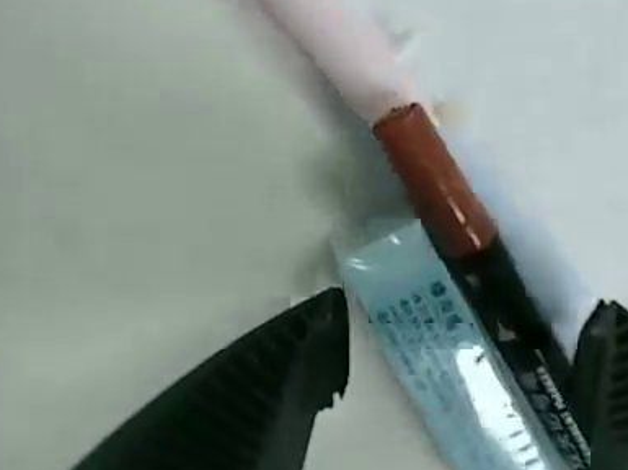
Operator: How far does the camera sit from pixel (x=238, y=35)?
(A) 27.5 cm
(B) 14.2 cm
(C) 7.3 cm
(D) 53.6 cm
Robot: B
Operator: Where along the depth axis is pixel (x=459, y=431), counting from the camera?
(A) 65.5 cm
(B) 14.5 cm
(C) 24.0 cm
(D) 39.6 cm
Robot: B
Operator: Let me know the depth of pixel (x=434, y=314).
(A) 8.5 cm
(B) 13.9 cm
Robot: B
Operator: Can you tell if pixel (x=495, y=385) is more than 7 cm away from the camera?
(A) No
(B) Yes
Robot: B
